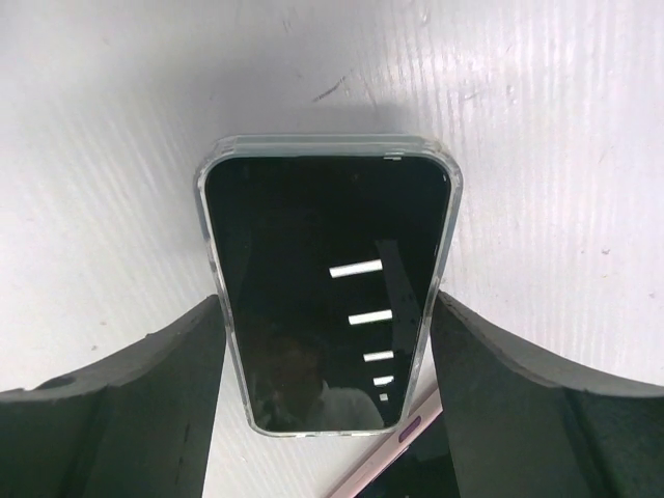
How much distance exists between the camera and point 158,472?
86 mm

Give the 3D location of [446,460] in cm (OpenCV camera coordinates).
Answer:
(5.8, 10.6, 20.7)

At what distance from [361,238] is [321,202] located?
17 millimetres

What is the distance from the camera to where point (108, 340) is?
189 mm

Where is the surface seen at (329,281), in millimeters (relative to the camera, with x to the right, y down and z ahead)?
(-1, 9, 131)

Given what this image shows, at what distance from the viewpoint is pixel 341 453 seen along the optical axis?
0.22 metres

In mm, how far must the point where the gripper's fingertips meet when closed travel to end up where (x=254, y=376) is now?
43

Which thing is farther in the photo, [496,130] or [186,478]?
[496,130]

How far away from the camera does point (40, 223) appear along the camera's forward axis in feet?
0.54

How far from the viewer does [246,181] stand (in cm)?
10.9

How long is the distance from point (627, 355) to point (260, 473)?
0.20 m

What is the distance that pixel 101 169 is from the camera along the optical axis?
0.503 feet

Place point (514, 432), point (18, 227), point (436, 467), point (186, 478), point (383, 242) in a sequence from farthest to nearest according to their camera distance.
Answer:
point (436, 467) → point (18, 227) → point (383, 242) → point (186, 478) → point (514, 432)

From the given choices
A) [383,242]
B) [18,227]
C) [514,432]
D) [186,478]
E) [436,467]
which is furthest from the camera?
[436,467]

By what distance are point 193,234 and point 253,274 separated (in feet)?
0.17

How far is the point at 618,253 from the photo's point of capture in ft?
0.55

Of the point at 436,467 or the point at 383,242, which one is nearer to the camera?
the point at 383,242

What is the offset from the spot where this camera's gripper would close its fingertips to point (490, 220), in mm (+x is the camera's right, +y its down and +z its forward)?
(64, -31, 11)

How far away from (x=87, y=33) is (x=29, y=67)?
0.03 m

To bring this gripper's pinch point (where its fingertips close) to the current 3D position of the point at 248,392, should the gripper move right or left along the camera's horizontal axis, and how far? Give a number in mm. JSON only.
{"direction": "left", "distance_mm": 33}

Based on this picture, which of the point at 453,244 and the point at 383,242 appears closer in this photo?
the point at 383,242

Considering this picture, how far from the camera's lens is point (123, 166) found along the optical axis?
153mm

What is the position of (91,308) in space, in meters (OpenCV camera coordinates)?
(-0.109, 0.024, 0.181)

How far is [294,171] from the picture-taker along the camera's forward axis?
108 mm

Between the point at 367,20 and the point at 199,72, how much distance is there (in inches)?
2.33

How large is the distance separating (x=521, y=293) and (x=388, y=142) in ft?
0.34

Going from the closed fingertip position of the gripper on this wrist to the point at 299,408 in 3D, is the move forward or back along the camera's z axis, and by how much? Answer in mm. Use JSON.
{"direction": "forward", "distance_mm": 21}
